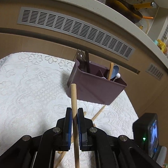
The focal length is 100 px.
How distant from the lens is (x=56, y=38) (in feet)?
1.279

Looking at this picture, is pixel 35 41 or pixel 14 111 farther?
pixel 35 41

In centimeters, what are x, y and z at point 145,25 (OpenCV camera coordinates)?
(74.4, -67.1, 84.1)

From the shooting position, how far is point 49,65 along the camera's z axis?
0.396 m

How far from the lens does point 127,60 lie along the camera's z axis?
520mm

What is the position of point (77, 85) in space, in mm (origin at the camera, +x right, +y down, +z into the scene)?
(-19, 4, 286)

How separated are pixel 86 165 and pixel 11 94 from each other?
0.887 ft

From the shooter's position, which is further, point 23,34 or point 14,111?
point 23,34

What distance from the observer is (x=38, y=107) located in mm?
236

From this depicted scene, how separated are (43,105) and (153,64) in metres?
0.727

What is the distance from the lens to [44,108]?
24.4cm

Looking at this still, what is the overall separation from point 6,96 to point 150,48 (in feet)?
2.276

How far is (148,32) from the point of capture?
0.941 m

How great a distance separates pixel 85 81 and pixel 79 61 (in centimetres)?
7.5

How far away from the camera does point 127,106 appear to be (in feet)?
1.377

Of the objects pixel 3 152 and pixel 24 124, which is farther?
pixel 24 124

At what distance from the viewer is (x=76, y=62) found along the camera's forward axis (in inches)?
11.46
